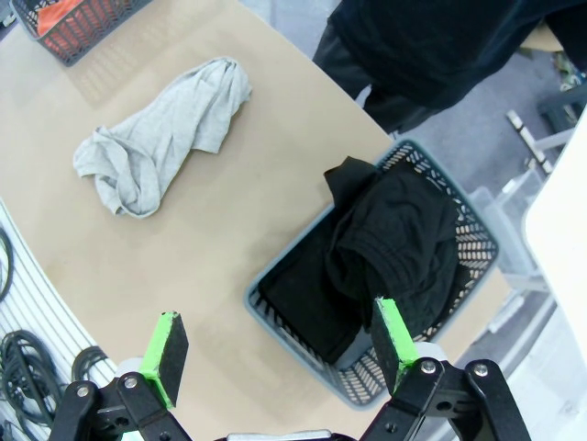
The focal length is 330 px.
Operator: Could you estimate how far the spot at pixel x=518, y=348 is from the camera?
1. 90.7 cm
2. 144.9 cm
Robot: 2. 144.9 cm
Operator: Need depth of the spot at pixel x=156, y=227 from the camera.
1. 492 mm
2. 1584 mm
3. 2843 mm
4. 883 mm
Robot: 1. 492 mm
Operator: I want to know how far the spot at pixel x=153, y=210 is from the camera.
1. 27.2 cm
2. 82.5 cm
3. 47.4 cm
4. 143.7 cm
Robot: 3. 47.4 cm
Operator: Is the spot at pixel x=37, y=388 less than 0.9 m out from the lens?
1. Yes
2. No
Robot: 1. Yes
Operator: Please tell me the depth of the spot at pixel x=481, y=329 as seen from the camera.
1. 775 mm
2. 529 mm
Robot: 2. 529 mm
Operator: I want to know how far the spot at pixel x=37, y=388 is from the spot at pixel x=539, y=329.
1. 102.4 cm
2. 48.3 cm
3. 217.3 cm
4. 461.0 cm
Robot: 3. 217.3 cm
